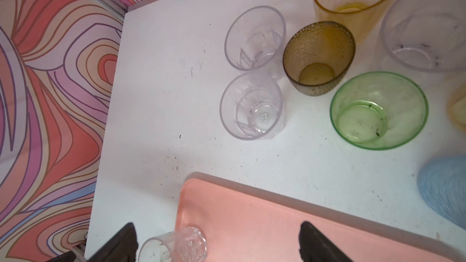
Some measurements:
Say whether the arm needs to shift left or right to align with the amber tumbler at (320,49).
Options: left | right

right

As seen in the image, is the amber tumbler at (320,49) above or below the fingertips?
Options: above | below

above

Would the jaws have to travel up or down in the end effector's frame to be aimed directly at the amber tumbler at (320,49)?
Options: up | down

up

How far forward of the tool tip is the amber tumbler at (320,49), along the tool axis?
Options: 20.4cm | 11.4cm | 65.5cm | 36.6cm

20.4cm

